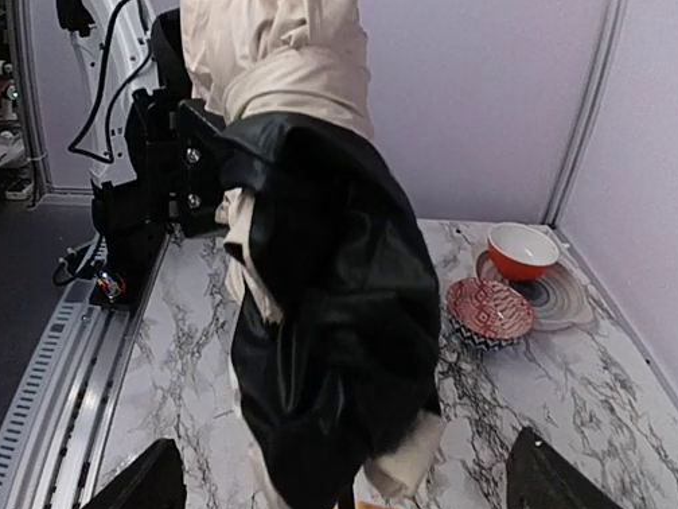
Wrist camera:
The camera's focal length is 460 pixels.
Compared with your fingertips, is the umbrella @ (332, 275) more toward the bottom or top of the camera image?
top

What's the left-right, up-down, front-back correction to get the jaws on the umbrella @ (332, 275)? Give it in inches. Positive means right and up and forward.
(-0.1, +1.0, +1.6)

